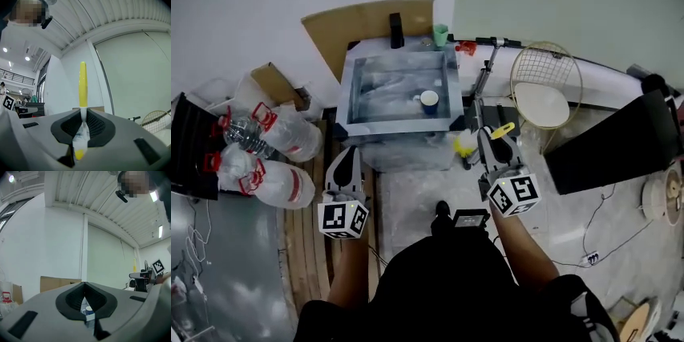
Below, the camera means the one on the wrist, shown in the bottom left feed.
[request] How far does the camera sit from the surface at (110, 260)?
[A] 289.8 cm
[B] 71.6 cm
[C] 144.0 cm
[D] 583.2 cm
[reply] C
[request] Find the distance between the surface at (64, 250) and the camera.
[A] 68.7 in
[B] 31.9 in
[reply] B
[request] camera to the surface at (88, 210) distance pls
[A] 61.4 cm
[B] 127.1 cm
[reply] B
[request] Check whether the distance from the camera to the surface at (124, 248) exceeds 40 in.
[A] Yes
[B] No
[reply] A
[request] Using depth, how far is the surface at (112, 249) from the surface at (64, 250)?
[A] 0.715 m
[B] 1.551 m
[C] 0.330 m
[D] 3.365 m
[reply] B
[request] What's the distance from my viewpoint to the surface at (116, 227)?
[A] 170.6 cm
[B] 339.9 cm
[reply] A
